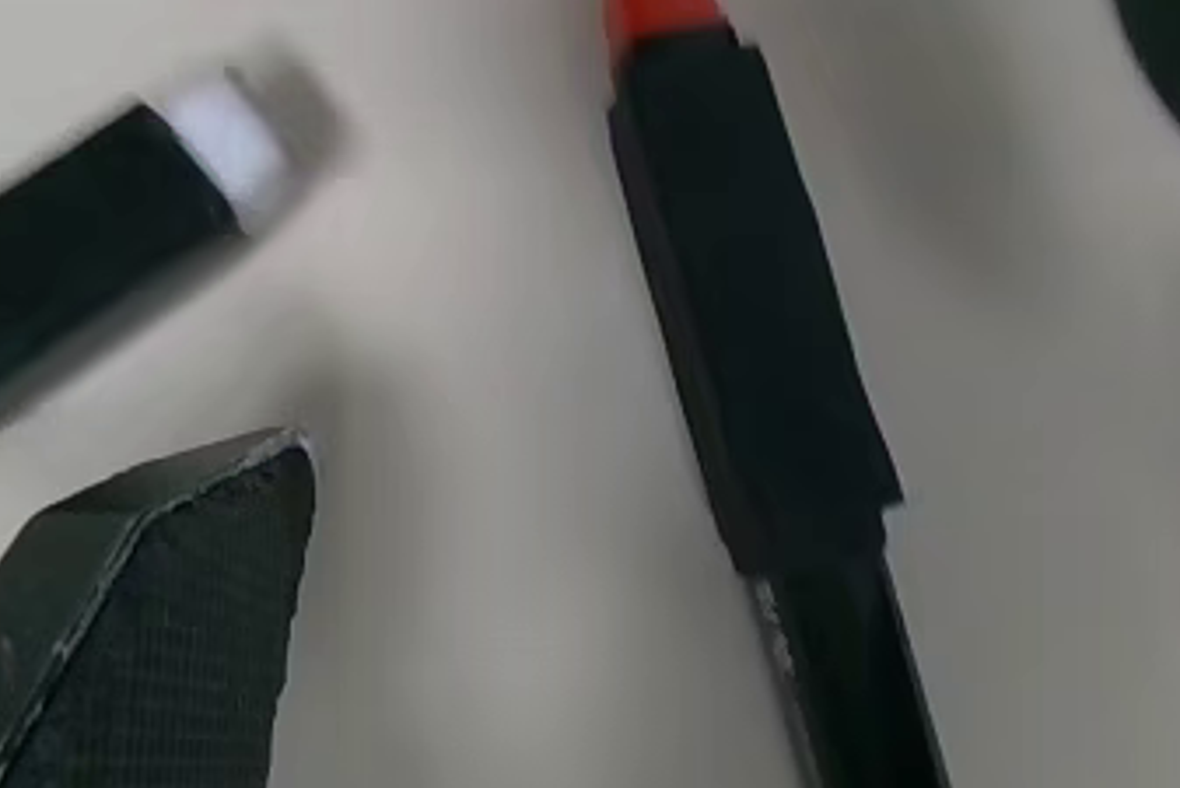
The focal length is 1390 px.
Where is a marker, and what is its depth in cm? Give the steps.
Position in the image: (800, 478)
Opposite edges: (711, 509), (886, 457)
Span in pixels = sqrt((886 - 711)^2 + (509 - 457)^2) = 183 px
Real span ≈ 1.5 cm
Distance from the camera = focal length * real span / span in pixels = 1390 * 1.5 / 183 = 11.4 cm
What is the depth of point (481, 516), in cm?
11.3
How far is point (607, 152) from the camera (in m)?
0.124
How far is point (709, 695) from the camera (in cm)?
11.4
